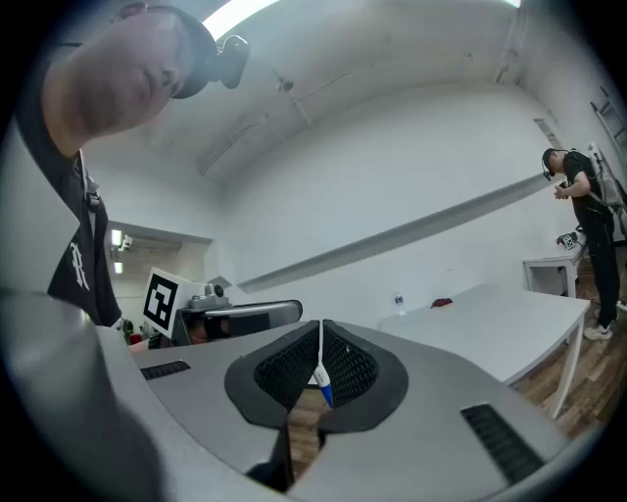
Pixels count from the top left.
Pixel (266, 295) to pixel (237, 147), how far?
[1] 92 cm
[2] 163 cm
[2] 163 cm

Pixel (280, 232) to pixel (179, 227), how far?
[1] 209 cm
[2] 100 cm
[2] 100 cm

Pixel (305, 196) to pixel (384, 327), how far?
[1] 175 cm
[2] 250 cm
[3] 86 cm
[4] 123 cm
[4] 123 cm

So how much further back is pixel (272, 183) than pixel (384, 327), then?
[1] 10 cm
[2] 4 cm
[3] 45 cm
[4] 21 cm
[3] 45 cm

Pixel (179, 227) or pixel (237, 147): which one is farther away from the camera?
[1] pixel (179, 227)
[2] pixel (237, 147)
[2] pixel (237, 147)

